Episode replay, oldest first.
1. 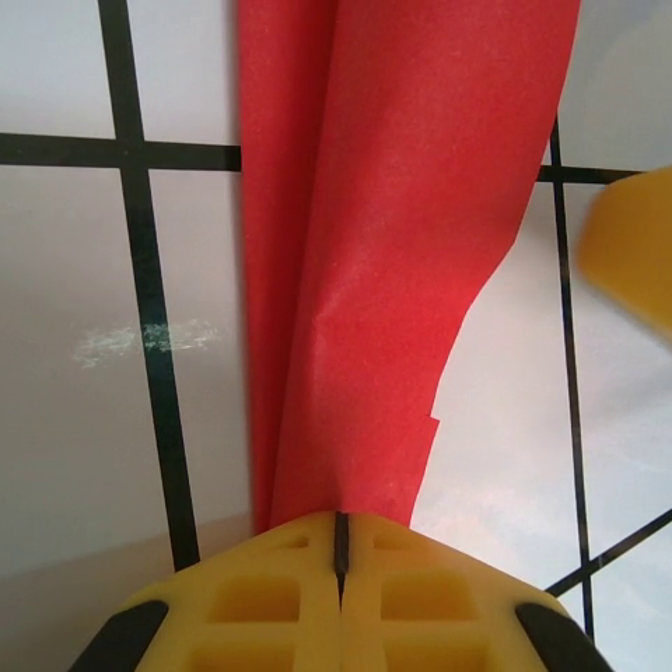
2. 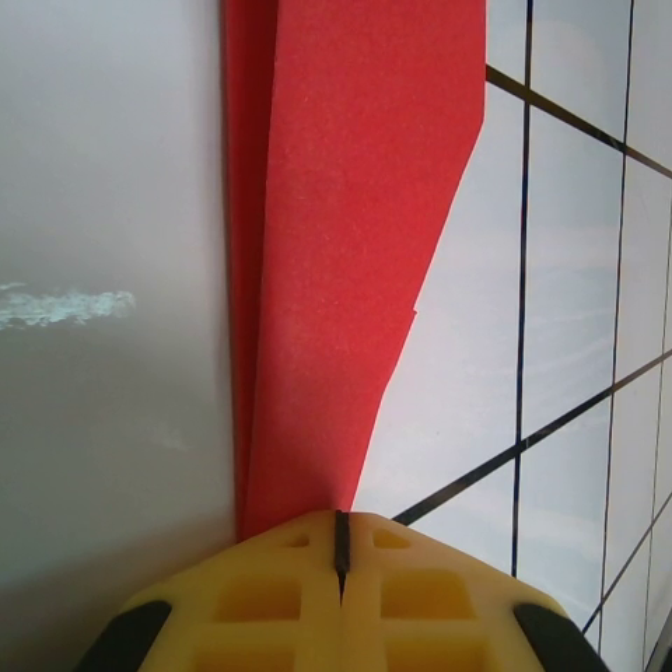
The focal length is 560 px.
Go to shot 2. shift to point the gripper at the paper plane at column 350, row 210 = Right by 0.1 inches and up by 2.0 inches.
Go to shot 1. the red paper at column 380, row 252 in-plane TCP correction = Right by 0.2 inches and up by 1.8 inches.
